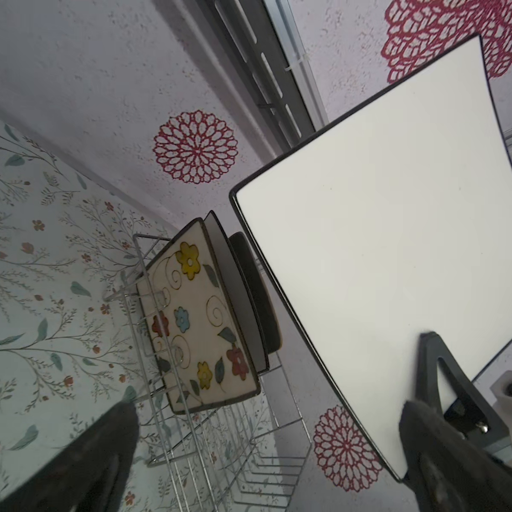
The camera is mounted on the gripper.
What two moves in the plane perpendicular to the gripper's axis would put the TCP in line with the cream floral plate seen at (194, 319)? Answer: 99 millimetres to the left, 166 millimetres down.
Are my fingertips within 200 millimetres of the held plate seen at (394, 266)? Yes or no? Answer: Yes.
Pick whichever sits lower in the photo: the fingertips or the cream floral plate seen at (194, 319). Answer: The fingertips.
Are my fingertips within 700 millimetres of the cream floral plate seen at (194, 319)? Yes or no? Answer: Yes.
